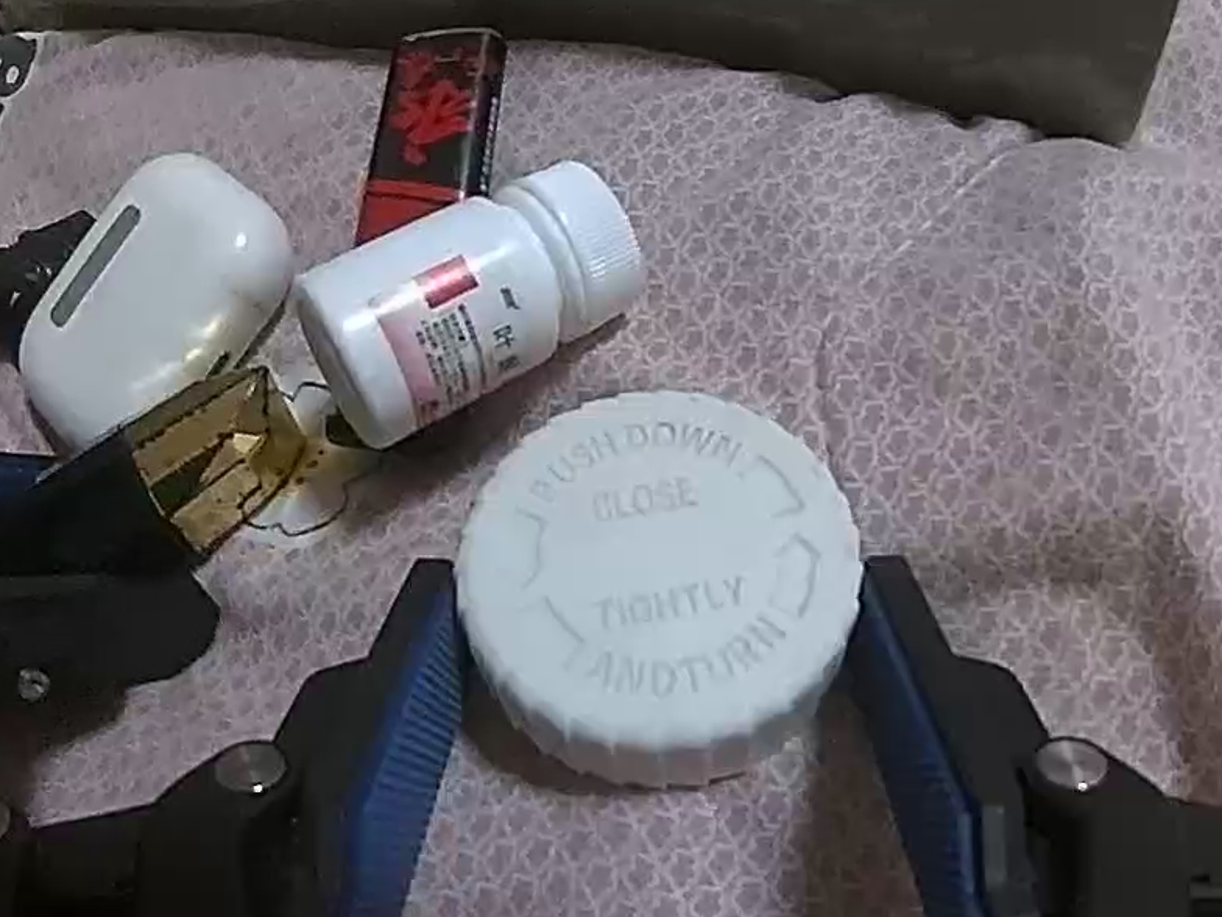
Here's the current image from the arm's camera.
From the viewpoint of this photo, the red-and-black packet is seventeen centimetres away.
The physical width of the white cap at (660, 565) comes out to five centimetres.
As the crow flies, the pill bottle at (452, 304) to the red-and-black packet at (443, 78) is six centimetres.
